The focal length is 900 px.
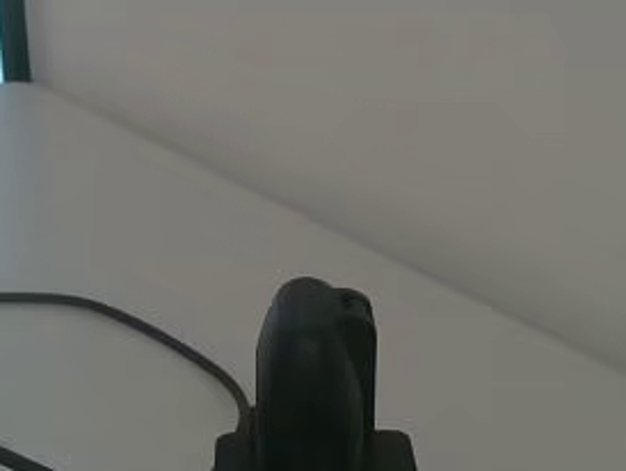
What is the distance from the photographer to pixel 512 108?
0.460 meters

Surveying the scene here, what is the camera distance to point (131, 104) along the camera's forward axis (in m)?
0.688

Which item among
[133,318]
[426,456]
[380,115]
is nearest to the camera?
[426,456]

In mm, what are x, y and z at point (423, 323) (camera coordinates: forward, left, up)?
(453, -55, -44)

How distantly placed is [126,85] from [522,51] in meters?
0.343

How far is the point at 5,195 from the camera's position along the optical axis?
0.536m

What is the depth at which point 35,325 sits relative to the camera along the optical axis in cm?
42.5

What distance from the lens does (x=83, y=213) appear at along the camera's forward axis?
1.719 ft

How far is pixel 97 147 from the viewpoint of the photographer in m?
0.603

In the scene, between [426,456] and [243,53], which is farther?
[243,53]

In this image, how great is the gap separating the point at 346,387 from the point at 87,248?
0.364 metres

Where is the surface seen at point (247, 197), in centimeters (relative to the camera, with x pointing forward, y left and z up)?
(56.0, 4.1, 2.3)

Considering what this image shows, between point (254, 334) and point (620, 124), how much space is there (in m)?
0.198

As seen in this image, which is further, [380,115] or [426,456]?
[380,115]

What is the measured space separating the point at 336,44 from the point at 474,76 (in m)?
0.094

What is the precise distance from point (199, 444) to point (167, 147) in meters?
0.344

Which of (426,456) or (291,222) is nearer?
(426,456)

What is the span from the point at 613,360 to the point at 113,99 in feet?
1.403

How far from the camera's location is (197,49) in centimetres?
61.4

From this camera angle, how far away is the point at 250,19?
0.569 metres

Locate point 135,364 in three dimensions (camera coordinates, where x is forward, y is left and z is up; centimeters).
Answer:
(40.7, 8.1, -5.9)

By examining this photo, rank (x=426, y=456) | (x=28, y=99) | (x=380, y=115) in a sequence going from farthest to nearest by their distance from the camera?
1. (x=28, y=99)
2. (x=380, y=115)
3. (x=426, y=456)

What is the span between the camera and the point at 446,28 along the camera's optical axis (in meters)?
0.471
